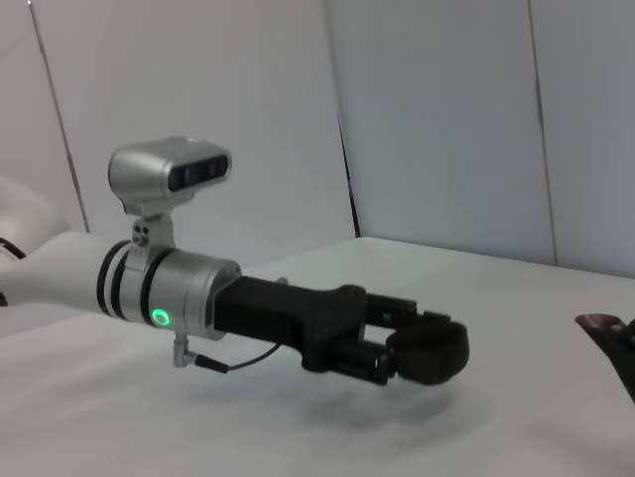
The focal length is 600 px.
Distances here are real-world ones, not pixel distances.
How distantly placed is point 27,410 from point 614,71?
24.30 inches

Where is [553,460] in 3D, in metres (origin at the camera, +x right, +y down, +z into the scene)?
(0.134, 0.129, 0.356)

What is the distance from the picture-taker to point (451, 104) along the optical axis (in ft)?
2.43

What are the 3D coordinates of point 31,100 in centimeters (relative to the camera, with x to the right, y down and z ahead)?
(-35.9, -17.0, 74.4)

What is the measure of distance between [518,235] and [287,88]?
40.8cm

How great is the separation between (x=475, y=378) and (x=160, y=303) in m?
0.24

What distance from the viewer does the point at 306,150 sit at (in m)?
0.94

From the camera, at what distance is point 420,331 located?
38.1cm

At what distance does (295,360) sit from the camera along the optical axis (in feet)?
1.80

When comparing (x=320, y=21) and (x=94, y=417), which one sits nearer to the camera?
(x=94, y=417)

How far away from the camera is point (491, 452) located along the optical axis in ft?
1.22

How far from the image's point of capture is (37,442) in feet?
1.59

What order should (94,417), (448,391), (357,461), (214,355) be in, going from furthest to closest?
(214,355) → (94,417) → (448,391) → (357,461)

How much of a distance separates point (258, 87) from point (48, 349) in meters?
0.45

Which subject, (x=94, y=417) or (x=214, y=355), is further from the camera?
(x=214, y=355)

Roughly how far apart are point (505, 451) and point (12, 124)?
2.196 ft

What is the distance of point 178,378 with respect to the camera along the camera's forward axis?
1.833 ft

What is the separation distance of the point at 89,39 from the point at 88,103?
0.08 metres

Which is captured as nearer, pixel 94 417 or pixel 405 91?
pixel 94 417

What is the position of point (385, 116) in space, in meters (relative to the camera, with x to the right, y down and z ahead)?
(0.087, -0.175, 0.857)

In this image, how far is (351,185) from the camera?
98.5cm

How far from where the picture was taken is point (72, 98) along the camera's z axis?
2.514 ft

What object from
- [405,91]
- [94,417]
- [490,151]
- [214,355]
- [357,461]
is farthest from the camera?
[405,91]
